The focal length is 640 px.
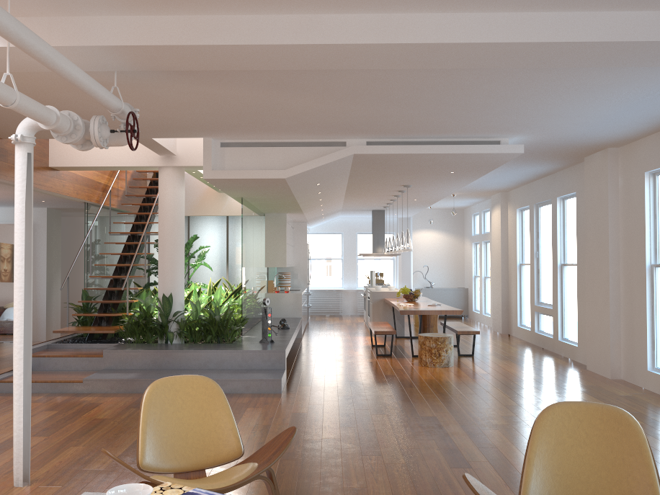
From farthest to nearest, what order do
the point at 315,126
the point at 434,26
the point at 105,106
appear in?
1. the point at 315,126
2. the point at 105,106
3. the point at 434,26

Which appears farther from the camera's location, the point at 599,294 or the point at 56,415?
the point at 599,294

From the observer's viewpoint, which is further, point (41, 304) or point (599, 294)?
point (41, 304)

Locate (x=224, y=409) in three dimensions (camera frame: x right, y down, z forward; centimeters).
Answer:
(-58, 89, 349)

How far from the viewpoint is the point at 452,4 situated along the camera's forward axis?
3.56 meters

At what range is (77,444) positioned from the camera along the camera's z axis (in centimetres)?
479

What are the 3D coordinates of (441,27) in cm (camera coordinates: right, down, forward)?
(64, -126, 368)

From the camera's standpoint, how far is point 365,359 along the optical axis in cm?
898

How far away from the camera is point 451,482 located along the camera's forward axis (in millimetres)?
3984

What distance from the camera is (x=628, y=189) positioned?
732cm

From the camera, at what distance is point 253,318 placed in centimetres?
991

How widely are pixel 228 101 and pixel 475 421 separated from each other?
3.43m

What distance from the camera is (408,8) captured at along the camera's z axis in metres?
3.61

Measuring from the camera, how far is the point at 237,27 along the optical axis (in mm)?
3680

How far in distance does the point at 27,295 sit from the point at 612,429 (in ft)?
11.1

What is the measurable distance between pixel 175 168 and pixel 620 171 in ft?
17.5

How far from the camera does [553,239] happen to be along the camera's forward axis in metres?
9.76

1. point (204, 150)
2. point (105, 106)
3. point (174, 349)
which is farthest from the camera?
point (174, 349)

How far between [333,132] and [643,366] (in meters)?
4.18

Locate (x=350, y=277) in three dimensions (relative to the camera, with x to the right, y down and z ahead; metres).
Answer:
(0.53, 0.79, 16.71)

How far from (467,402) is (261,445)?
238cm

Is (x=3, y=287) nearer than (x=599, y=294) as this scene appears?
No

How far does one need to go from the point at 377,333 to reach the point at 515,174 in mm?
3257
